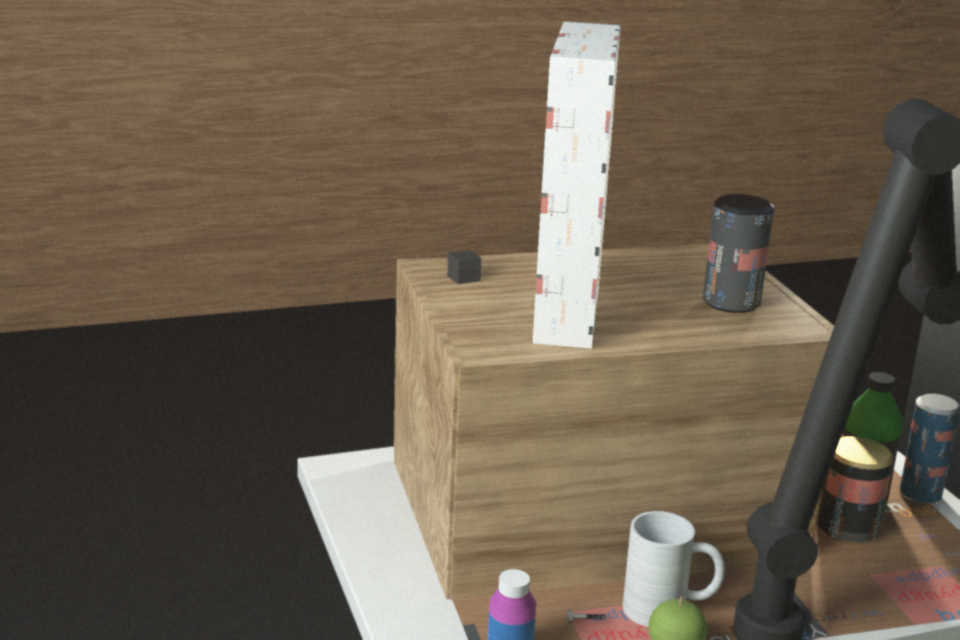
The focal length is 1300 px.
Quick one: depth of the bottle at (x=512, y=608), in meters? 1.28
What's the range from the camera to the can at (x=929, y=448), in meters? 1.60
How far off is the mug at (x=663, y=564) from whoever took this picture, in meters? 1.35
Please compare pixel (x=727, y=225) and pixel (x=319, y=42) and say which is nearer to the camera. pixel (x=727, y=225)
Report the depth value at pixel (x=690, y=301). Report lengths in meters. 1.48
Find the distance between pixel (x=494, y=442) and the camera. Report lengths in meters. 1.34
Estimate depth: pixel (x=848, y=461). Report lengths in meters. 1.51
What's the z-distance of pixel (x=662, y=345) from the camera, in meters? 1.37
